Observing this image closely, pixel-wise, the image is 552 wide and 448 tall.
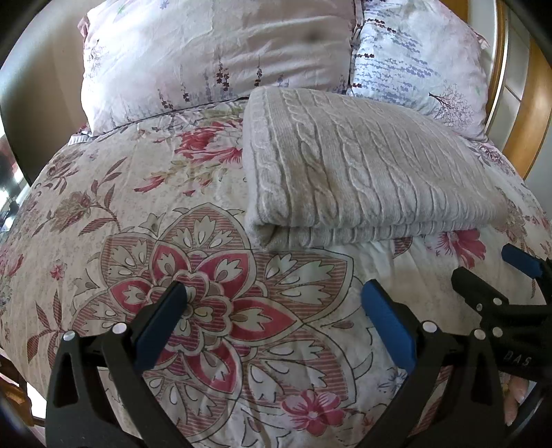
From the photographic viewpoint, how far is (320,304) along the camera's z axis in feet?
0.36

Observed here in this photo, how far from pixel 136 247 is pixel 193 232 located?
4.8 cm

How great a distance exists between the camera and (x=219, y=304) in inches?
4.32

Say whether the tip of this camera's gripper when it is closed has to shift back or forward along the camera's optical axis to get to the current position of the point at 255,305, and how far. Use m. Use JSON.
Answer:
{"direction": "back", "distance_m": 0.021}

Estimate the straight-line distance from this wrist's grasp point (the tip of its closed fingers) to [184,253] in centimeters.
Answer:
6.2

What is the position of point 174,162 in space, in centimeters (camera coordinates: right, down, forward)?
(-10.6, -6.7, 20.0)

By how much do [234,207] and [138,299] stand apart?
96mm

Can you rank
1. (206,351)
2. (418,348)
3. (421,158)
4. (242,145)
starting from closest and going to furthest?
(418,348), (206,351), (421,158), (242,145)

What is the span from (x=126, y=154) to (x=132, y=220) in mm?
141

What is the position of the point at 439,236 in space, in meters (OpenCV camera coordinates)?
(0.136, 0.009, 0.137)

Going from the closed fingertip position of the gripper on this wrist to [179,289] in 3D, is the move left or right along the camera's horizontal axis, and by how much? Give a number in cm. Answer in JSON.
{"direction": "left", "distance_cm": 5.0}

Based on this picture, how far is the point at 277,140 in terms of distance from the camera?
0.13 metres

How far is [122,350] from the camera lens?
5.0cm

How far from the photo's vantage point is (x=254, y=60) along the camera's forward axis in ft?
0.82

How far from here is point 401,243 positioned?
134 mm

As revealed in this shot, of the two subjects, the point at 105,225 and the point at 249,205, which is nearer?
the point at 249,205

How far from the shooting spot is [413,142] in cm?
14.5

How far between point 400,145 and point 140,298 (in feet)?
0.71

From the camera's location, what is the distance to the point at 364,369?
3.23 inches

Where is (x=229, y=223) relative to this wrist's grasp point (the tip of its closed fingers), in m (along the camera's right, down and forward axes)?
(-0.031, -0.036, 0.015)

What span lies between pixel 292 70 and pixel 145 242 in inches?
12.69

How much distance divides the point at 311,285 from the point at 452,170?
0.17 meters

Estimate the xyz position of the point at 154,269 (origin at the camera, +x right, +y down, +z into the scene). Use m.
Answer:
(-0.081, 0.029, 0.124)

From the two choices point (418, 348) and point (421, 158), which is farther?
point (421, 158)

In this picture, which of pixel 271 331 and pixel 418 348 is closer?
pixel 418 348

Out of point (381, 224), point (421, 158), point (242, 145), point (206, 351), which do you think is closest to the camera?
point (206, 351)

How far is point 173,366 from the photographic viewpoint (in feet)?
0.28
